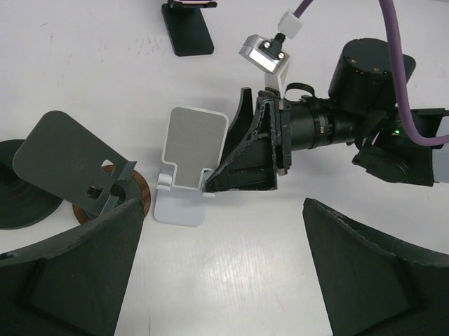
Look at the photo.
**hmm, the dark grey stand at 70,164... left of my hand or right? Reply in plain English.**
From the hand's current position, the dark grey stand at 70,164 is to the left.

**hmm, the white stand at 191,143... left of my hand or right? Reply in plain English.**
From the hand's current position, the white stand at 191,143 is to the left.

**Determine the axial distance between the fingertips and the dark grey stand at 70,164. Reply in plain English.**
Counting only the direction the gripper points, the dark grey stand at 70,164 is ahead of the jaw tips by 0.083 m.

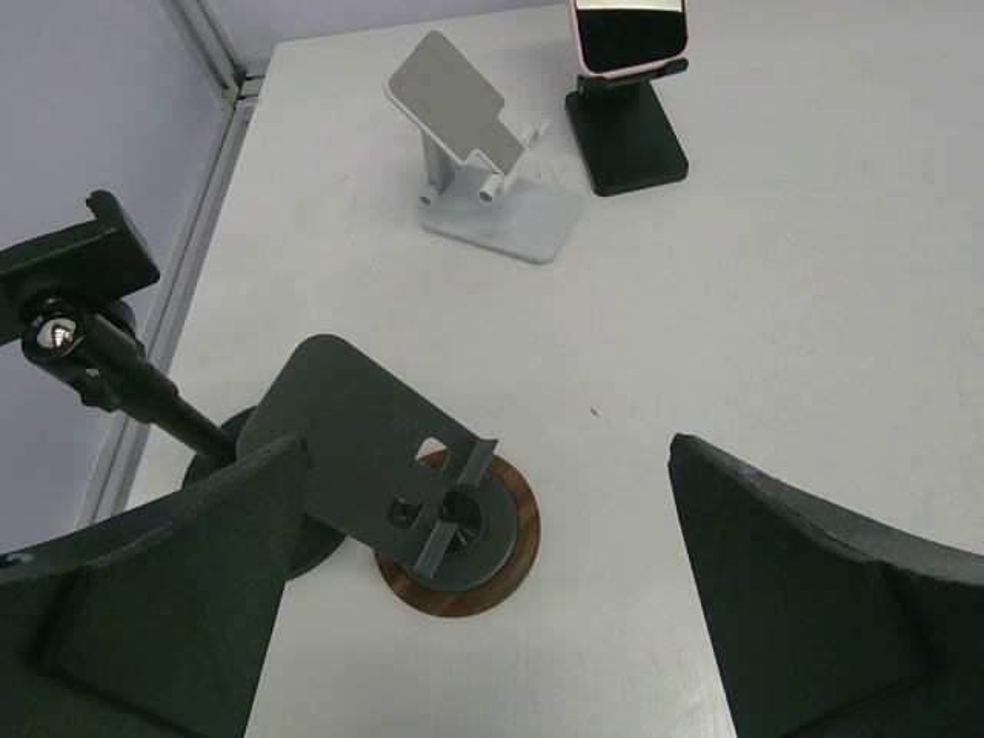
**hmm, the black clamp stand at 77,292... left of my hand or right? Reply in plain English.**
From the hand's current position, the black clamp stand at 77,292 is to the left.

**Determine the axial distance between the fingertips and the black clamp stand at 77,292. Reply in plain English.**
Counting only the direction the gripper points, the black clamp stand at 77,292 is ahead of the jaw tips by 0.092 m.

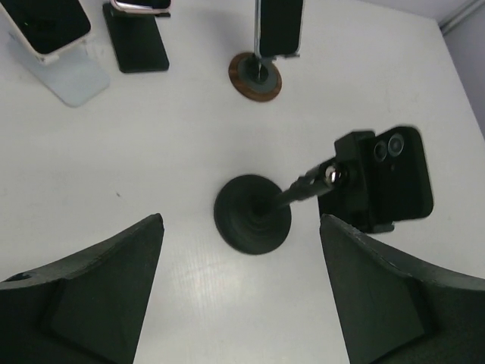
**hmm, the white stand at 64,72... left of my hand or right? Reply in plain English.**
From the hand's current position, the white stand at 64,72 is to the left.

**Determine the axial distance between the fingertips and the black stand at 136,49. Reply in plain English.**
Counting only the direction the gripper points, the black stand at 136,49 is ahead of the jaw tips by 0.332 m.

